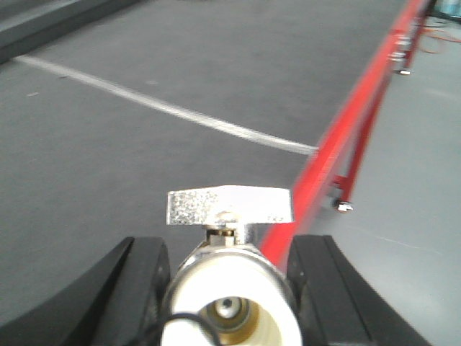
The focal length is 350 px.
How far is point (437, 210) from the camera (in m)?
1.857
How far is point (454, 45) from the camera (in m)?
3.235
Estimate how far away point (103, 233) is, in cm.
51.1
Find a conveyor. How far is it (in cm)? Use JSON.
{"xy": [109, 151], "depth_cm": 65.4}
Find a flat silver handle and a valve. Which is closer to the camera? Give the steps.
Flat silver handle: at (229, 205), depth ~ 12.0 cm
Valve: at (229, 295), depth ~ 9.4 cm
Compare the depths: 9.4 < 12.0
Closer: valve
